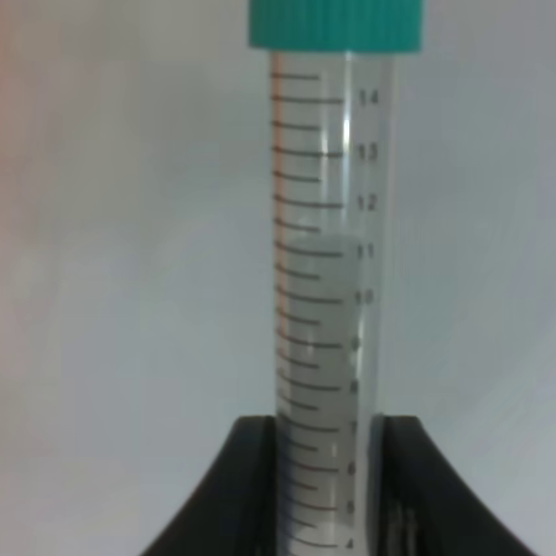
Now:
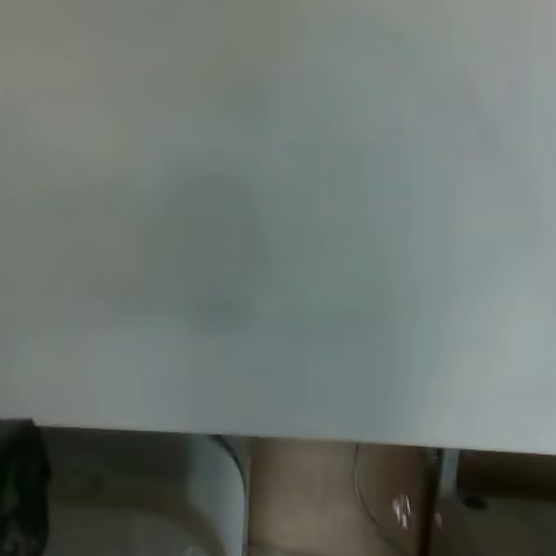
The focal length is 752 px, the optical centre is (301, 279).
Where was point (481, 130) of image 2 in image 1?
out of view
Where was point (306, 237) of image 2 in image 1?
out of view
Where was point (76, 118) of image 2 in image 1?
out of view
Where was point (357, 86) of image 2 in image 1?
out of view
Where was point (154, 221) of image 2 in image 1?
out of view
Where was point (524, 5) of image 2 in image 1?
out of view
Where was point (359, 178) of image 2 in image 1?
out of view
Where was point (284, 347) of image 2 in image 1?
out of view
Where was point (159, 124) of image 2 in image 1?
out of view
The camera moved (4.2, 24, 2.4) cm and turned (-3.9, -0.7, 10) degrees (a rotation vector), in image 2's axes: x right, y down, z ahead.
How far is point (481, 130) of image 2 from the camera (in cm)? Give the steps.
In image 1: out of view, so can't triangulate
Depth by eye ≈ 30.4 cm
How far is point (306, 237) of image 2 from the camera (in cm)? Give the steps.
In image 1: out of view, so can't triangulate
Depth by eye ≈ 30.7 cm
